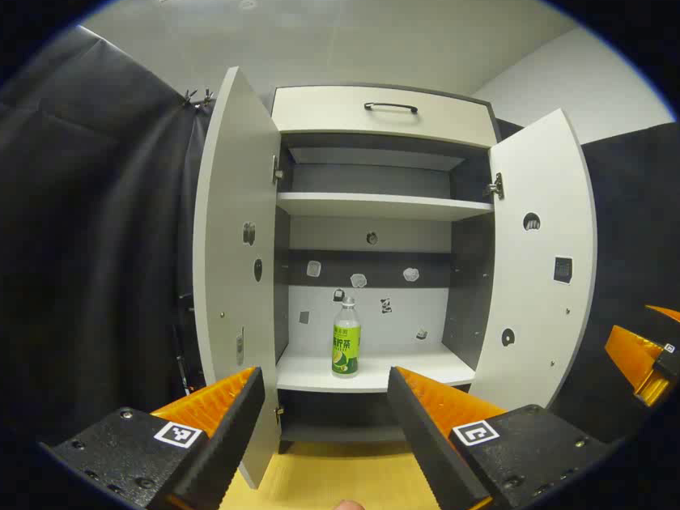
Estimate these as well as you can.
Prompt: In this photo, does the bottle at (346, 339) lie less than 100 cm from the point the shot was taken from?
a: Yes b: No
Response: a: Yes

Prompt: What depth does the camera see the spot at pixel (498, 322) at?
a: 146 cm b: 23 cm c: 79 cm d: 43 cm
Response: d: 43 cm

Prompt: Depth difference? the spot at pixel (416, 359) vs. the spot at pixel (294, 116).
a: 8 cm b: 17 cm c: 11 cm d: 24 cm
Response: b: 17 cm

Prompt: Is distance camera to the spot at pixel (416, 162) smaller than 97 cm?
a: Yes b: No
Response: a: Yes

Prompt: camera to the spot at pixel (320, 314) distance pls
a: 71 cm b: 26 cm c: 118 cm d: 43 cm
Response: a: 71 cm

Prompt: How far is the spot at pixel (143, 415) from me, looking through this camera?
a: 3 cm b: 4 cm c: 8 cm d: 6 cm
Response: d: 6 cm

Prompt: Camera distance of the spot at pixel (505, 314)?
a: 167 cm b: 41 cm c: 82 cm
Response: b: 41 cm

